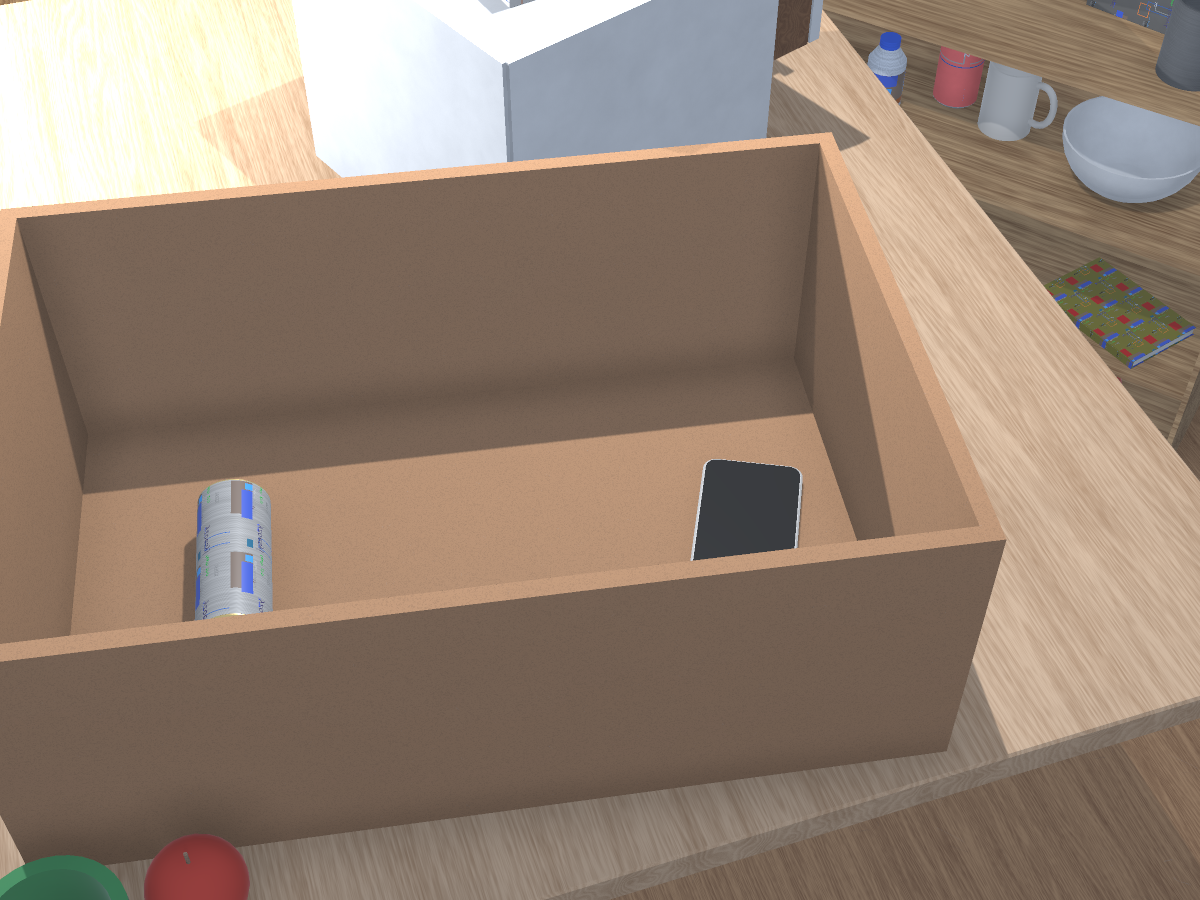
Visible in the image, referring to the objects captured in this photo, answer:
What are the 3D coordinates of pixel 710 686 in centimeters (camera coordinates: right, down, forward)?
(6.8, 14.4, 98.4)

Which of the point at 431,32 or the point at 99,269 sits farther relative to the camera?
the point at 431,32

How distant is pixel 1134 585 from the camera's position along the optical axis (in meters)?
1.18

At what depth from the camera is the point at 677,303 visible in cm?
127.8

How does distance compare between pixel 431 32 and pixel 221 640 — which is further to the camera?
pixel 431 32

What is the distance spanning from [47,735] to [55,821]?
9.1cm

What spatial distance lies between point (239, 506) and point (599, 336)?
1.046 feet

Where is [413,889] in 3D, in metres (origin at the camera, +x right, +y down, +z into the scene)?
(-0.117, 0.276, 1.013)

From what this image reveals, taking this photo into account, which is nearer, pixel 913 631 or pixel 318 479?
pixel 913 631

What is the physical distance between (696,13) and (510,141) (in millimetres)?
191

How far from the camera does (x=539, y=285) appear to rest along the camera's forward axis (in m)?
1.24

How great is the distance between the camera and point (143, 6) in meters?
1.72

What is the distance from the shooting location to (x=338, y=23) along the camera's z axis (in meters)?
1.37

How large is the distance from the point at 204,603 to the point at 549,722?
0.28 meters

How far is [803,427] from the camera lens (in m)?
1.29

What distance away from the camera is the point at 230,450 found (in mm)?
1270

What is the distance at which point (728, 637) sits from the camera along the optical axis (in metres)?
0.95
